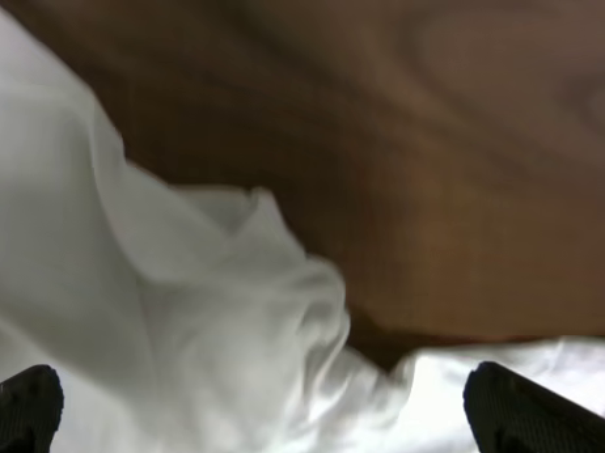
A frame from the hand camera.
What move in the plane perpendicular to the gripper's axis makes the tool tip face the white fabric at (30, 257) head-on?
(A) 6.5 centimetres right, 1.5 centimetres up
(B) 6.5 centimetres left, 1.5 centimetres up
B
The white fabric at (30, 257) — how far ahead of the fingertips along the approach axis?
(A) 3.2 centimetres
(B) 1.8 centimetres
A
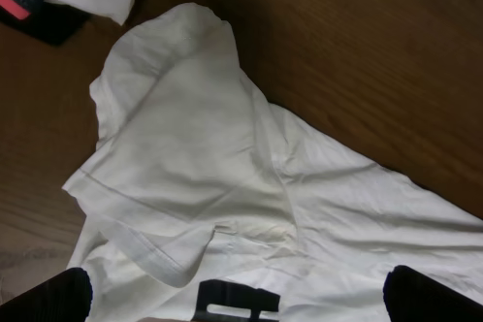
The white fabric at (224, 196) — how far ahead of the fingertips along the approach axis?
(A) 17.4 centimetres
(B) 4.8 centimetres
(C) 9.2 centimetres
A
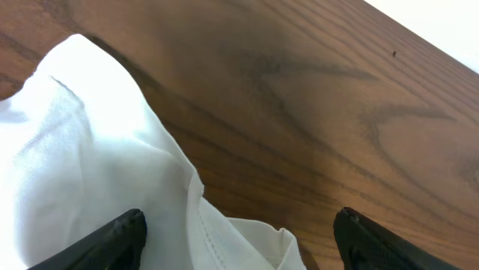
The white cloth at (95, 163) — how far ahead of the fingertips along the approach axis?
1.1 centimetres.
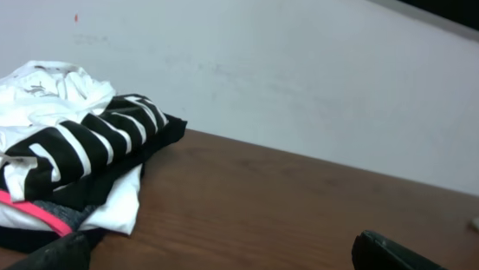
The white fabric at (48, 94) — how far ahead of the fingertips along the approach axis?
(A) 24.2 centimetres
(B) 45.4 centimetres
A
